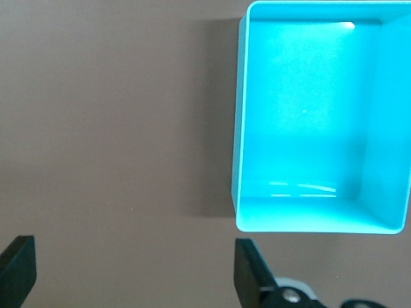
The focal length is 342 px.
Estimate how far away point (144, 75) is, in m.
0.554
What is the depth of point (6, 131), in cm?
58.0
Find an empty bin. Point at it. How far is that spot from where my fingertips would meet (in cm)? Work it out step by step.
Where the fingertips would meet: at (138, 245), depth ≈ 16.4 cm
Empty bin: at (392, 200), depth ≈ 49.7 cm
Forward = object depth - fingertip depth = 49.7 - 16.4 = 33.3 cm
Right of the fingertips ≈ 35.2 cm
Down from the fingertips ≈ 5.6 cm
Total distance = √(forward² + right² + down²) = √(33.3² + 35.2² + 5.6²) = 48.8 cm
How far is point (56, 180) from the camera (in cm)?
59.3
